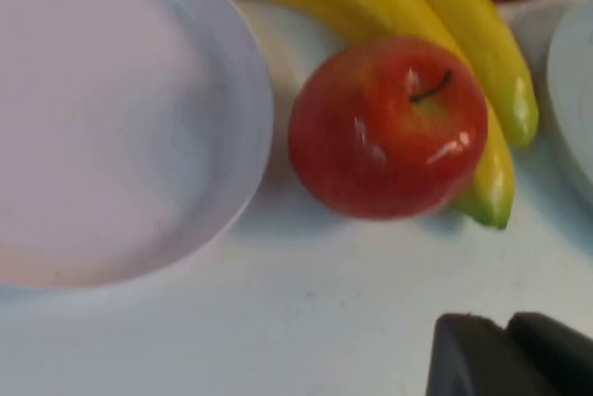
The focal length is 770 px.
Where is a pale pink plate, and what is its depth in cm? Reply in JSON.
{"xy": [42, 94], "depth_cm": 33.3}
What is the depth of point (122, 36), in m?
0.355
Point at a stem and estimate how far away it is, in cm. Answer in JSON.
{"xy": [434, 89], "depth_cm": 30.2}
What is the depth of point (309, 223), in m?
0.348
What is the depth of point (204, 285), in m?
0.321
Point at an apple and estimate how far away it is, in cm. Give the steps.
Location: (389, 119)
Opposite edges: (290, 127), (486, 127)
Size in pixels = 486 − 290 = 196 px
Physical size ≈ 7.7 cm
Distance from the camera = focal length × physical size ÷ size in pixels = 770 × 7.7 ÷ 196 = 30.2 cm
